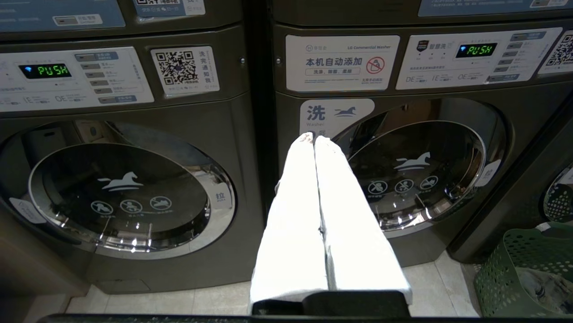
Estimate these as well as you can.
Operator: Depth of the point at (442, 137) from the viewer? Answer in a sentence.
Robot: Along the camera's viewing axis, the point at (442, 137) is 701 millimeters out.
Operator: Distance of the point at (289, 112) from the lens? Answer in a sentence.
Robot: The point at (289, 112) lies at roughly 603 millimeters from the camera.
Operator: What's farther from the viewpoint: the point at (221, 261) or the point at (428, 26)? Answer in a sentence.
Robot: Comparing the point at (428, 26) and the point at (221, 261), the more distant object is the point at (221, 261).
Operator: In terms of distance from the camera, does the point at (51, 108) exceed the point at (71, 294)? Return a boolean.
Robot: False
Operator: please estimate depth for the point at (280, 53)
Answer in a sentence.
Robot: The point at (280, 53) sits 520 millimeters from the camera.
